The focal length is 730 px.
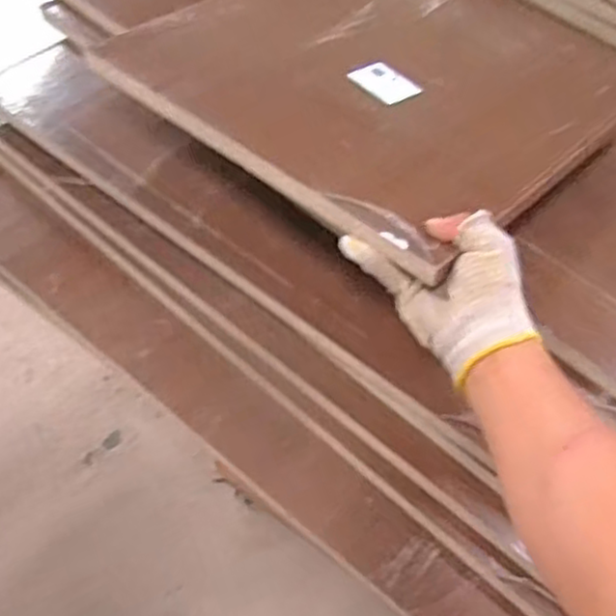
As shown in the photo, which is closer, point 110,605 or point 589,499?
point 589,499

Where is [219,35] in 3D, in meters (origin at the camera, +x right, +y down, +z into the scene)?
(-0.081, -0.252, 0.690)

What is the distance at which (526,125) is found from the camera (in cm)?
63.1

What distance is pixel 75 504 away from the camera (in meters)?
1.307

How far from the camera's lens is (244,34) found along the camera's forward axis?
69.6 cm

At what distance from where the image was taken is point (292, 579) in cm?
119.4

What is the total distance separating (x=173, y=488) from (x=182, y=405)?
701 millimetres

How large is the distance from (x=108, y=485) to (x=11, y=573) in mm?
204

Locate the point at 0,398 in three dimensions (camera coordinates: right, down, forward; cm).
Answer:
(-57.1, 16.9, 139.6)

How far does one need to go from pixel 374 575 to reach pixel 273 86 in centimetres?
42.6

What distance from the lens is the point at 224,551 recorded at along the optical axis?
1.240 m

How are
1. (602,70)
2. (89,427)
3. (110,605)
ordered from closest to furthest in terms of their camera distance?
1. (602,70)
2. (110,605)
3. (89,427)

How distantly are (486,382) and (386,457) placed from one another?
0.158 metres

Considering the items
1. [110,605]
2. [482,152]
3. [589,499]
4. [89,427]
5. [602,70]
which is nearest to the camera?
[589,499]

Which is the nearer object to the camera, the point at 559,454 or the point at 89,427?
the point at 559,454

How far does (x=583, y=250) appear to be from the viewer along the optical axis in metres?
0.642

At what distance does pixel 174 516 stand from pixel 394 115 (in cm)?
89.0

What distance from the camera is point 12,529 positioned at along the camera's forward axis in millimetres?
1271

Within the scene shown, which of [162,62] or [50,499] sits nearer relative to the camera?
[162,62]

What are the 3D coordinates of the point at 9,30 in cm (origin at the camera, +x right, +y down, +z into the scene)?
(-65.7, -61.2, 167.5)

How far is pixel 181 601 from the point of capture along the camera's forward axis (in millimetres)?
1205

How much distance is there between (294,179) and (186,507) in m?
0.863

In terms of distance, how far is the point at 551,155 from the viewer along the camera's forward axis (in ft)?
1.958
